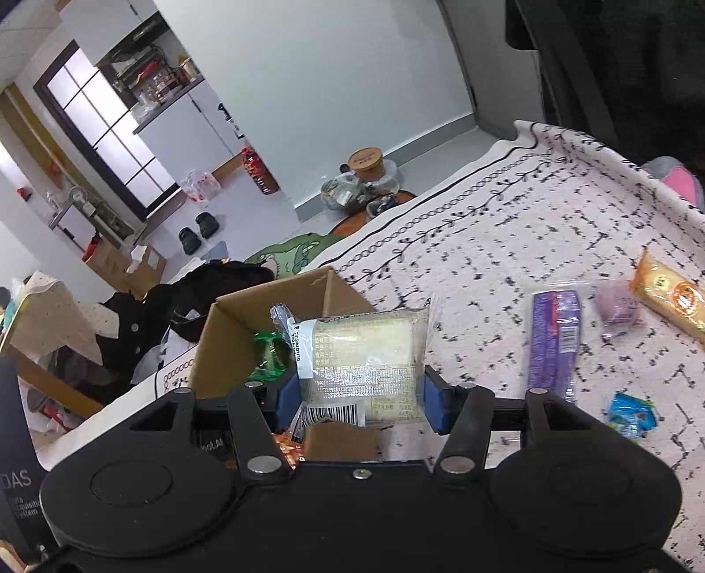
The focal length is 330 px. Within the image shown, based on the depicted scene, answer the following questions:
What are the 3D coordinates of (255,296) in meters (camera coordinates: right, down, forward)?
(-0.105, 0.007, 0.313)

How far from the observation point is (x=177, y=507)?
0.04 m

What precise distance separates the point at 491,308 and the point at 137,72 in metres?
3.02

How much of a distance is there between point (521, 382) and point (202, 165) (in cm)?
253.9

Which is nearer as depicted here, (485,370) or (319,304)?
(485,370)

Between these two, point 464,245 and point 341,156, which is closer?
point 464,245

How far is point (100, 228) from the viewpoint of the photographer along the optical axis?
7.206 feet

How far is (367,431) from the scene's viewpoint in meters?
0.24

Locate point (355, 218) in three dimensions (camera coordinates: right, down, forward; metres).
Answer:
(-0.025, -0.269, 1.226)

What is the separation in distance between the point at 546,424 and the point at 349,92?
51.87 inches

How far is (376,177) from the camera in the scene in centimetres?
121.6

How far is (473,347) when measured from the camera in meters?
0.28

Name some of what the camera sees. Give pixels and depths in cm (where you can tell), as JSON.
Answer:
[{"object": "small mauve packet", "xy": [617, 309], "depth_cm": 20.5}, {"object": "purple packet", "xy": [555, 335], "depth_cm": 22.5}, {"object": "clear-wrapped pale cake packet", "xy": [361, 353]}, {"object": "orange packet", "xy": [674, 295]}, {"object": "blue packet", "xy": [630, 414], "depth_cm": 16.4}, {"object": "box", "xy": [265, 318]}]

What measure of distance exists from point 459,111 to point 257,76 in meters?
0.88

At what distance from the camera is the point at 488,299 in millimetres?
298

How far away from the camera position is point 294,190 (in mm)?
1336

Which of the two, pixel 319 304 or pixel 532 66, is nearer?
pixel 319 304

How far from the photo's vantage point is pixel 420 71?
1.11 m
